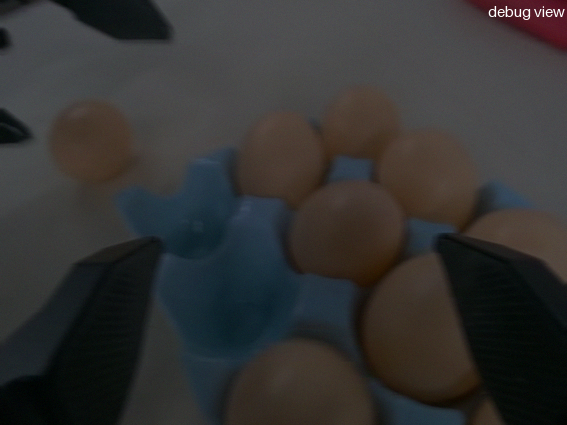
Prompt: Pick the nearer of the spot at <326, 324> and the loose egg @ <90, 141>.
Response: the spot at <326, 324>

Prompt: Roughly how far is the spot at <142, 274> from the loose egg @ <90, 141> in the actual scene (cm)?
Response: 15.0 cm

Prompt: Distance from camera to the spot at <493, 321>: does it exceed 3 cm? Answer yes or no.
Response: yes

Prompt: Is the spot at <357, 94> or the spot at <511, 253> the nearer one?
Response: the spot at <511, 253>

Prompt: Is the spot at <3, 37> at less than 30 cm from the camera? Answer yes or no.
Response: yes

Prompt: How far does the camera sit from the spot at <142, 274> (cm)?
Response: 8.7 cm

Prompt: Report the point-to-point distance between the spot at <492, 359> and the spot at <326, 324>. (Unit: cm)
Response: 6.1 cm

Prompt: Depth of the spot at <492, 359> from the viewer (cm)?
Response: 7.6 cm

